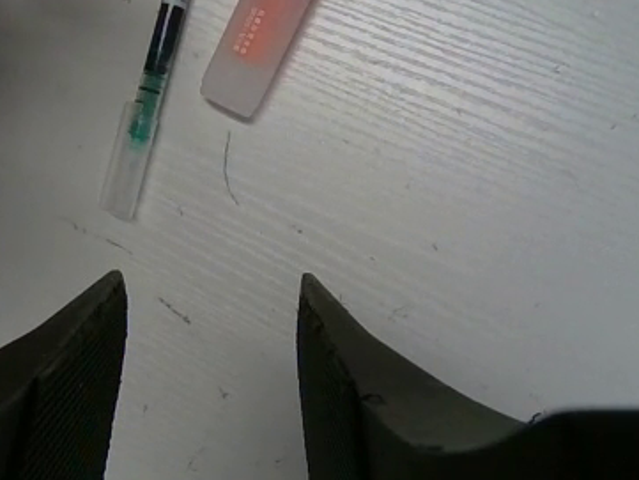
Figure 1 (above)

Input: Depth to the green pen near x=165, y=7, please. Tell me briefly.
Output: Roughly 10.1 in from the viewpoint.
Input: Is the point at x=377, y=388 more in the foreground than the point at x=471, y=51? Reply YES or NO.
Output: YES
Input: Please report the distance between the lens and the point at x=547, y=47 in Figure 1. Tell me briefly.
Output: Approximately 9.8 in.
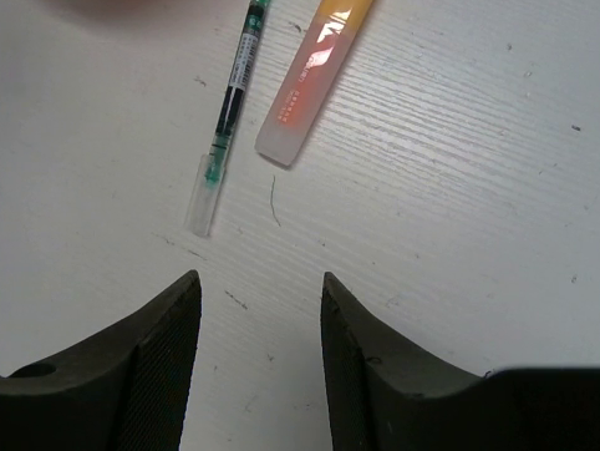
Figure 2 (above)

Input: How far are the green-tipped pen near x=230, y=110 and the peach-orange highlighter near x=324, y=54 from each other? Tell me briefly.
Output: Approximately 2.3 in.
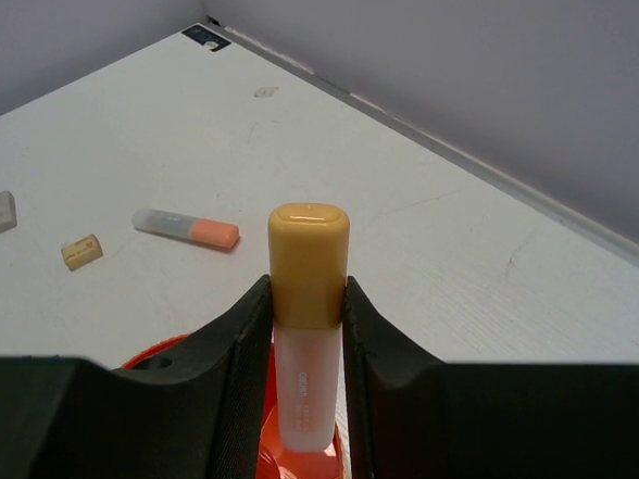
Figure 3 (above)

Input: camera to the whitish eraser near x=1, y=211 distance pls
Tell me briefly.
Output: Estimated at 18.4 in.
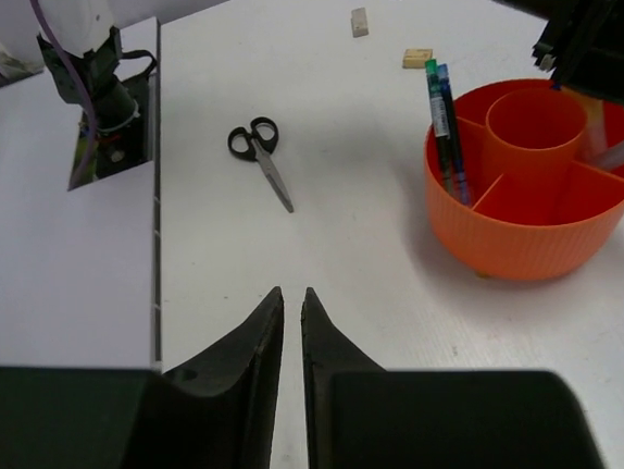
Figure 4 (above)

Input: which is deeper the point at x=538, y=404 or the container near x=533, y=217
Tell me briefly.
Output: It would be the container near x=533, y=217.
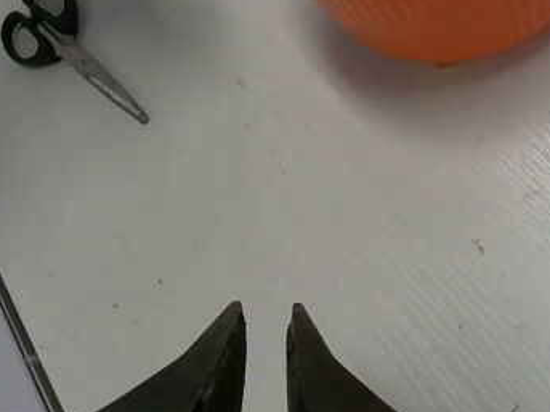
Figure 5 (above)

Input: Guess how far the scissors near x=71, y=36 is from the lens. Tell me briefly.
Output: Roughly 17.0 in from the viewpoint.
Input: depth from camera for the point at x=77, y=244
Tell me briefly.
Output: Approximately 15.4 in.
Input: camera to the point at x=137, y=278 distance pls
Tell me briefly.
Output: The point at x=137, y=278 sits about 14.3 in away.
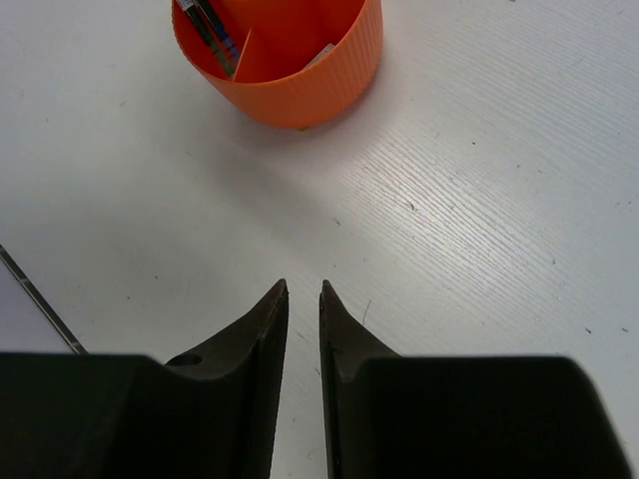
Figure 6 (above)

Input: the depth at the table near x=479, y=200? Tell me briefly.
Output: It's roughly 11.7 in from the lens.
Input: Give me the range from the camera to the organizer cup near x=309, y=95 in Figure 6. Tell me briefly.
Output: Roughly 10.5 in from the viewpoint.
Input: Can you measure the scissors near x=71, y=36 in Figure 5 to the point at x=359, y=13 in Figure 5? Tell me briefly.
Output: roughly 10.1 in
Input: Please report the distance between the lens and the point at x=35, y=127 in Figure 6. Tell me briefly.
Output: About 16.9 in from the camera.
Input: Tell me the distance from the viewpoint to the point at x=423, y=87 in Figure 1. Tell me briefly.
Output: Approximately 10.0 in.
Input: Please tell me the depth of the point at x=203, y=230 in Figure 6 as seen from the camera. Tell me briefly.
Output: The camera is 14.0 in from the point at x=203, y=230 in Figure 6.
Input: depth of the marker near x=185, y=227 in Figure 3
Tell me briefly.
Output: Its depth is about 16.2 in.
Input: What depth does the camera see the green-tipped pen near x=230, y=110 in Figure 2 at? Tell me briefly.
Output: Estimated at 10.5 in.
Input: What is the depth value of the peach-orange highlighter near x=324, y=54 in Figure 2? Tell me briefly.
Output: Maybe 9.9 in.
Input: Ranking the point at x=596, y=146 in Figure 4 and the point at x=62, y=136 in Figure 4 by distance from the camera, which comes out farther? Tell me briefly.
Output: The point at x=62, y=136 in Figure 4 is further away.
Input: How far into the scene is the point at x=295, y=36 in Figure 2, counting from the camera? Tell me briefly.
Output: Approximately 10.5 in.
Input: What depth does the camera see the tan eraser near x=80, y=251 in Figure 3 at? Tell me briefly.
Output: 16.3 in from the camera.
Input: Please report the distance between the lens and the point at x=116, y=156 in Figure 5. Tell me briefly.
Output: Estimated at 15.4 in.
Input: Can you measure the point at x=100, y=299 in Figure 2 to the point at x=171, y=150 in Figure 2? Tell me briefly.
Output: About 4.0 in apart.
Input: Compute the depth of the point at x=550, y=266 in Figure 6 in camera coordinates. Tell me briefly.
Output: It's about 11.0 in away.
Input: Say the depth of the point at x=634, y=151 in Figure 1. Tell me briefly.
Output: Somewhere near 9.8 in.
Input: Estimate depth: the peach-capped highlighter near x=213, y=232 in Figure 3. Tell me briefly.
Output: 15.8 in or so.
